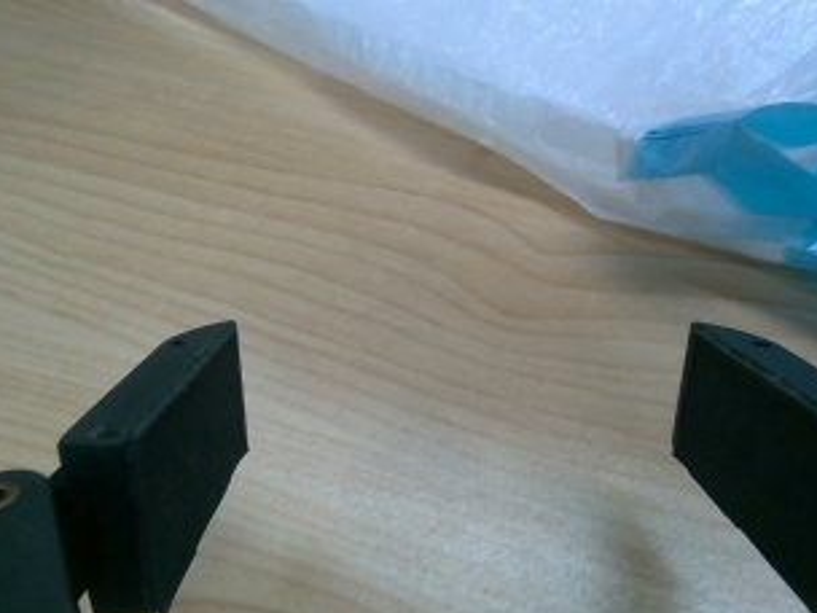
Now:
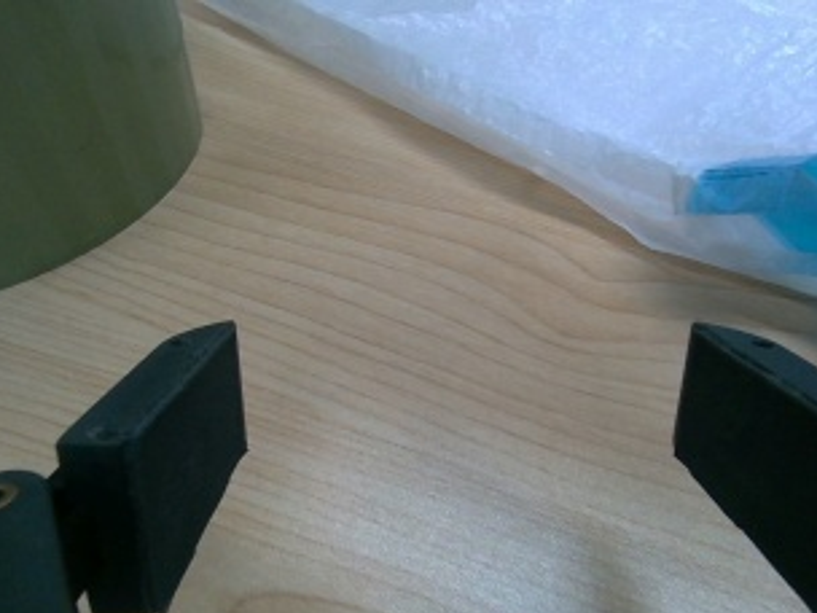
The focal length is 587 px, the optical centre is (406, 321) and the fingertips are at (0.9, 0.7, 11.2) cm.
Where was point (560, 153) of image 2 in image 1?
[502, 121]
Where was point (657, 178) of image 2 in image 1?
[601, 143]
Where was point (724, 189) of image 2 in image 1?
[665, 150]
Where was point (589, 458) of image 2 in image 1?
[524, 444]
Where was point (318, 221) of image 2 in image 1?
[255, 205]
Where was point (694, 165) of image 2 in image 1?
[638, 126]
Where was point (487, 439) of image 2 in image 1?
[420, 428]
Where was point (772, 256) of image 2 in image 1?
[726, 221]
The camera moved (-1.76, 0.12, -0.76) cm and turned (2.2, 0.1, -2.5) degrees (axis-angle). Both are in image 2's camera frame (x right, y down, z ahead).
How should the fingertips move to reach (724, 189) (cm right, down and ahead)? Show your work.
Same point in image 1: (665, 150)
Lens distortion: small
Corrected for the turn = (665, 150) rotated by (-2.2, -0.1, 2.5) degrees = (668, 186)
Parallax in x = 668 − 724 = -56 px
Pixels from centre = 668 − 406 = 262 px
Depth = (focal length × move right − pixels from centre × move ahead) ÷ parallax = (587 × (-1.76) − 262 × (-0.76)) ÷ (-56) = (-1033.12 − (-199.12)) ÷ (-56) = -834 ÷ (-56) = 14.9 cm
Right of the camera = (x − centre x) × depth ÷ focal length = (724 − 406) × 14.9 ÷ 587 = 8.1 cm
Down from the camera = (y − centre y) × depth ÷ focal length = (189 − 321) × 14.9 ÷ 587 = -3.4 cm
Offset = (right, down, depth) − fingertips = (8.1, -3.4, 14.9) − (0.9, 0.7, 11.2) = (7.2, -4.1, 3.7) cm
Would closing now pinch that exact spot? no
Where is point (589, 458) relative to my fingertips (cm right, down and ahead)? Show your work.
Same point in image 1: (524, 444)
Lens distortion: small
Corrected for the turn = (524, 444) rotated by (-2.2, -0.1, 2.5) degrees = (518, 473)
Parallax in x = 518 − 589 = -71 px
Pixels from centre = 518 − 406 = 112 px
Depth = (focal length × move right − pixels from centre × move ahead) ÷ parallax = (587 × (-1.76) − 112 × (-0.76)) ÷ (-71) = (-1033.12 − (-85.12)) ÷ (-71) = -948 ÷ (-71) = 13.4 cm
Right of the camera = (x − centre x) × depth ÷ focal length = (589 − 406) × 13.4 ÷ 587 = 4.2 cm
Down from the camera = (y − centre y) × depth ÷ focal length = (458 − 321) × 13.4 ÷ 587 = 3.1 cm
Offset = (right, down, depth) − fingertips = (4.2, 3.1, 13.4) − (0.9, 0.7, 11.2) = (3.3, 2.4, 2.2) cm
Would closing now pinch that exact spot? no
